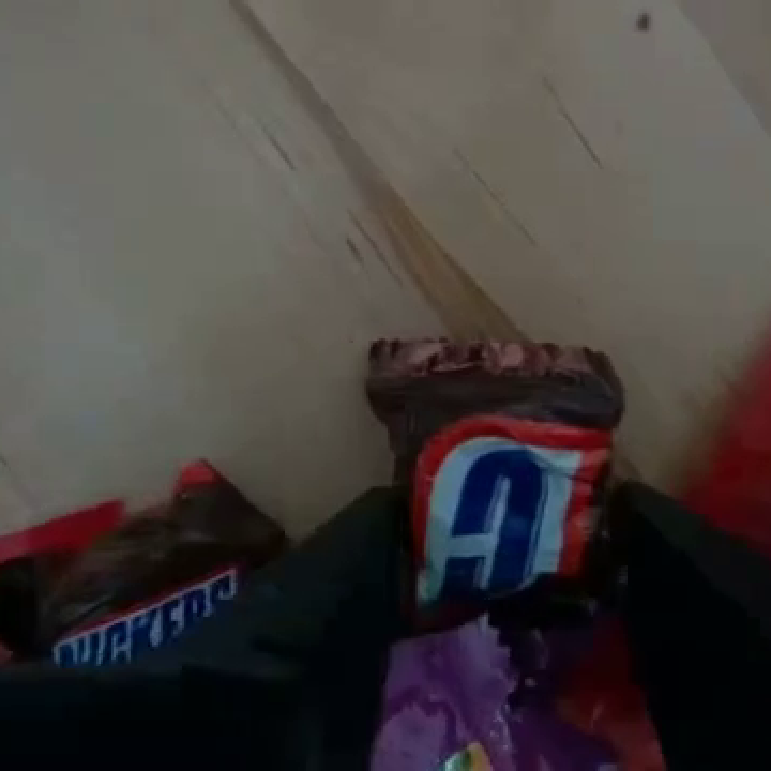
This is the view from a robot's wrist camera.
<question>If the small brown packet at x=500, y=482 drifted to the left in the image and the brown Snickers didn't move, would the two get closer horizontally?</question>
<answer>yes</answer>
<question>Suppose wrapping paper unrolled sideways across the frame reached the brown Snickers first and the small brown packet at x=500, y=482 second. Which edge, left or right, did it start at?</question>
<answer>left</answer>
